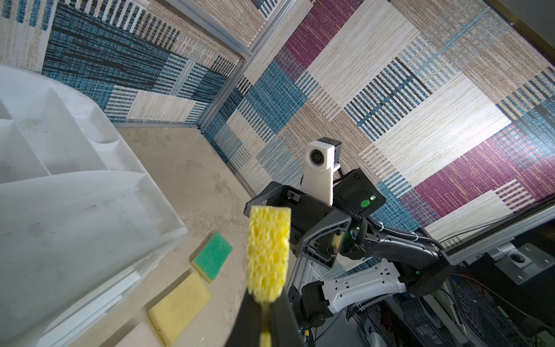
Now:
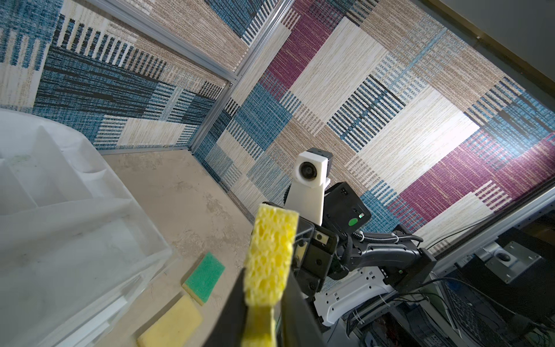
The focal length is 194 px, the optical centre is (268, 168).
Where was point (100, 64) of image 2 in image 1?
[110, 28]
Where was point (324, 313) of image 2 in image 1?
[331, 298]
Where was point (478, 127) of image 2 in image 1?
[509, 122]
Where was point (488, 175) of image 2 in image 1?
[513, 174]
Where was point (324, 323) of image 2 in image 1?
[330, 307]
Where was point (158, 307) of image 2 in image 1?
[168, 282]
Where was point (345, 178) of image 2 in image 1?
[359, 166]
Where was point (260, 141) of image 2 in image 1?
[271, 123]
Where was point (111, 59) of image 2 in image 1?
[122, 23]
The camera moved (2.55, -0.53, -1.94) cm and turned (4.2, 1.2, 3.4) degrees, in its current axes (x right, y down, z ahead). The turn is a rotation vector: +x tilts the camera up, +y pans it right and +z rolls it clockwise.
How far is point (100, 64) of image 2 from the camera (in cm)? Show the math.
Same point in image 1: (110, 28)
Lens distortion: small, but non-square pixels can throw off triangulation
Depth ≈ 45.4 cm
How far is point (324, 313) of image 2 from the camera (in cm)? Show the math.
Same point in image 1: (331, 298)
Lens distortion: small, but non-square pixels can throw off triangulation
Depth ≈ 50.4 cm
